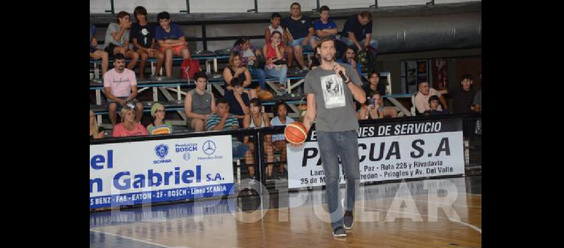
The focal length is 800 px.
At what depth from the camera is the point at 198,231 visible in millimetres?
10278

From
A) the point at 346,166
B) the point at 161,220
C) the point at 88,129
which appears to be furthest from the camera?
the point at 161,220

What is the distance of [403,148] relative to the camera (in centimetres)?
1506

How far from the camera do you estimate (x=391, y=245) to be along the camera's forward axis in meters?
8.56

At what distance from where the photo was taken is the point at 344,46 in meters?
19.4

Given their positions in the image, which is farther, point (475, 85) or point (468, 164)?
point (475, 85)

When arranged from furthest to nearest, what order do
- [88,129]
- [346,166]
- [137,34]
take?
[137,34], [346,166], [88,129]

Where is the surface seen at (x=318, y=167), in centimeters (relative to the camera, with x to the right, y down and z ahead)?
(66, 79, 1457)

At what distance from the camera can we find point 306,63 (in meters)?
21.0

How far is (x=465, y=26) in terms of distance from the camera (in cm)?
2276

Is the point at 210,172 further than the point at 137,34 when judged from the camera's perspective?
No

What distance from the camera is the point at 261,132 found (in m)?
14.4

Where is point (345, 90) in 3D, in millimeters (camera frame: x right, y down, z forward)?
(749, -390, 9364)

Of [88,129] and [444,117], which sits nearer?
[88,129]

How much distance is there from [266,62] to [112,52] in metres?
3.65

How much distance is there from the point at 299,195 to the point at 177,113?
285 inches

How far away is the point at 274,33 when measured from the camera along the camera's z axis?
19.3 m

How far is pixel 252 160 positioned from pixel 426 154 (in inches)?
134

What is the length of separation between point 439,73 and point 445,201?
1723 centimetres

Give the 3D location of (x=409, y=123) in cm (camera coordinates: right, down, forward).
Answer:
(241, -1, 1514)

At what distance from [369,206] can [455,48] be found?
1248 cm

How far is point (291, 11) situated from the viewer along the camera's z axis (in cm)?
1984

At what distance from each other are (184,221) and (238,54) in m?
7.39
